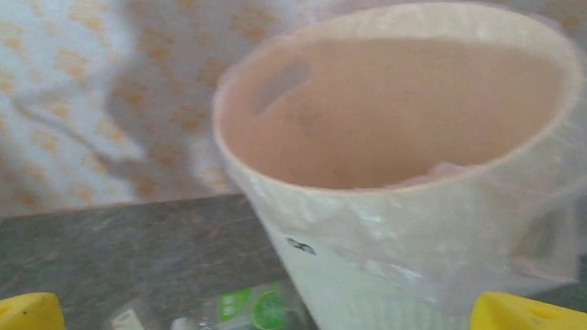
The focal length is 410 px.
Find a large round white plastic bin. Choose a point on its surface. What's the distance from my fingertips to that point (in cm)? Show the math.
Where the fingertips would meet: at (266, 311), depth ≈ 9.3 cm
Large round white plastic bin: at (347, 108), depth ≈ 47.1 cm
Ahead = object depth - fingertip depth = 47.1 - 9.3 = 37.8 cm
Right of the fingertips ≈ 9.5 cm
Down from the fingertips ≈ -9.2 cm
Total distance = sqrt(ahead^2 + right^2 + down^2) = sqrt(37.8^2 + 9.5^2 + (-9.2)^2) = 40.0 cm
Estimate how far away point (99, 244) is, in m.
0.709
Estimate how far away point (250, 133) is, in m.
0.391
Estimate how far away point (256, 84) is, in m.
0.399
